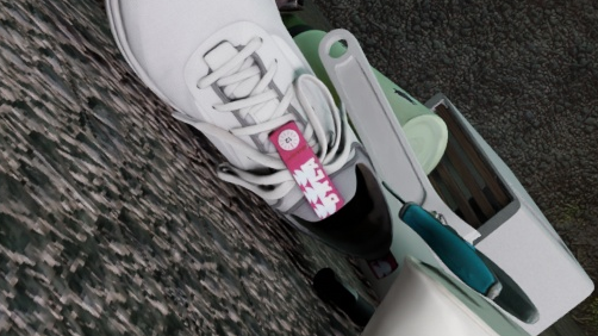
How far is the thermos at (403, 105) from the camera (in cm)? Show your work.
Opposite edges: (287, 15), (444, 155)
Actual span across the view ≈ 20.1 cm
Apparent span = √((444 − 287)² + (155 − 15)²) = 210 px
Focal length ≈ 1090 px
Distance = focal length × actual span ÷ apparent span = 1090 × 20.1 ÷ 210 = 104.3 cm
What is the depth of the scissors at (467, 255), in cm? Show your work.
Opposite edges: (399, 207), (535, 320)
Actual span across the view ≈ 10.3 cm
Apparent span = √((535 − 399)² + (320 − 207)²) = 177 px
Distance = focal length × actual span ÷ apparent span = 1090 × 10.3 ÷ 177 = 63.4 cm
